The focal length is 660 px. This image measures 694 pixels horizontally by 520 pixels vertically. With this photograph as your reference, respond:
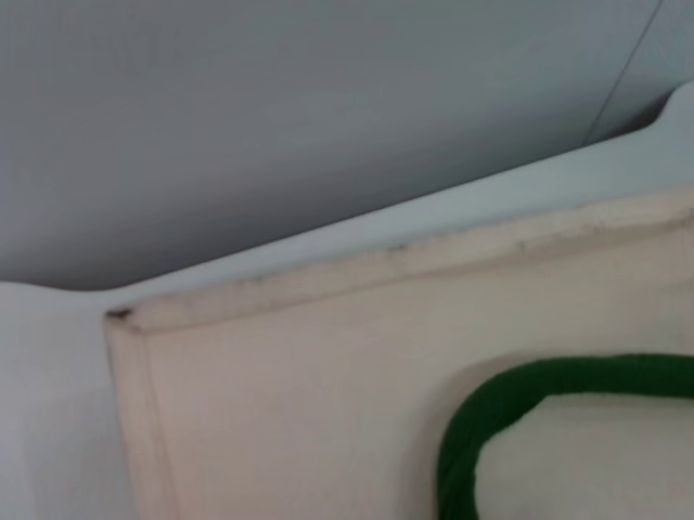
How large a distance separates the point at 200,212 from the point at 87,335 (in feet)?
0.274

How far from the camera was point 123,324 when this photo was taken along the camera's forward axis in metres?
0.220

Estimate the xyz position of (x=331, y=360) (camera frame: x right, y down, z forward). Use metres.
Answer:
(-0.003, 0.035, 0.235)

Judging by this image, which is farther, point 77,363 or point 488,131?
point 488,131

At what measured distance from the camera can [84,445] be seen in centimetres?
26.3

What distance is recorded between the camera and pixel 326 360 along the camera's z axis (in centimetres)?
23.5

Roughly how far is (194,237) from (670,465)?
24.2 centimetres

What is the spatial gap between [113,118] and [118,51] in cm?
3.3

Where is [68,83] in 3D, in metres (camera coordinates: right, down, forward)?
(-0.098, -0.065, 0.242)

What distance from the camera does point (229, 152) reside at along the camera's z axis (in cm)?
30.6

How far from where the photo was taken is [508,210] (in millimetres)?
348

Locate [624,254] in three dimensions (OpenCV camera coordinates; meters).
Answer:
(0.109, -0.003, 0.256)

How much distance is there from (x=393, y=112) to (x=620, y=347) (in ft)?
0.507

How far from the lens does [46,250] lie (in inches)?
12.26

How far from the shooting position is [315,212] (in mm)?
377

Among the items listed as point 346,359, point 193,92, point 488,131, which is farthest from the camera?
point 488,131

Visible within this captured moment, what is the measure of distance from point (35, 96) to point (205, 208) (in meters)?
0.107

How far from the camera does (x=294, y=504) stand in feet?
0.738

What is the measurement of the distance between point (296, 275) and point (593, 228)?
0.111 m

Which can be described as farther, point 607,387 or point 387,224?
point 387,224

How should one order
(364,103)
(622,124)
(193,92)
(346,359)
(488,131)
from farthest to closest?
(622,124) → (488,131) → (364,103) → (193,92) → (346,359)

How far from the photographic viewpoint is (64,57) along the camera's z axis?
233 millimetres

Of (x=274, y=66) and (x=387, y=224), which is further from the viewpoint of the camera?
(x=387, y=224)
